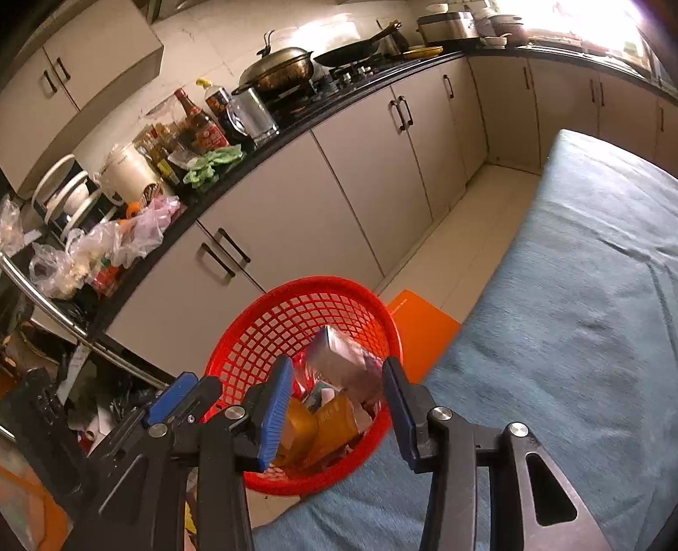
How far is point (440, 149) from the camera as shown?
1.067m

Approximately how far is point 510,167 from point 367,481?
1.820 metres

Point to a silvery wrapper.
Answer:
[345, 362]

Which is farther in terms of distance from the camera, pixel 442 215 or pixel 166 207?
pixel 442 215

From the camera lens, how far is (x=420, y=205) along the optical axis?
1115 millimetres

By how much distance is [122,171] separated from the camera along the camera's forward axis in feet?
1.847

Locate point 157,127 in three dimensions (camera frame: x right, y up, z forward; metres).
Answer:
(-0.596, 0.506, 0.627)

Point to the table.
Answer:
(579, 319)

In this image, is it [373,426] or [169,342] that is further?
[169,342]

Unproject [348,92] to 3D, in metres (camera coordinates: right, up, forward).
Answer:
(0.032, 0.584, 0.700)

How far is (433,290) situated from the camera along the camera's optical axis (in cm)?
106.0

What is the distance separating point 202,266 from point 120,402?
1.863 feet

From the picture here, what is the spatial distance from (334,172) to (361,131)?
0.174m

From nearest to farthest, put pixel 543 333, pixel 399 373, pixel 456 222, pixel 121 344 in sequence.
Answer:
pixel 399 373 → pixel 543 333 → pixel 121 344 → pixel 456 222

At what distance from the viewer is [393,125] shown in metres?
0.847

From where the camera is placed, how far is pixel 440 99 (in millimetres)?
945

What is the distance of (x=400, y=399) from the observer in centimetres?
8.0

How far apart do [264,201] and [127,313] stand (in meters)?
0.471

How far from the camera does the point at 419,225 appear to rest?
3.805 feet
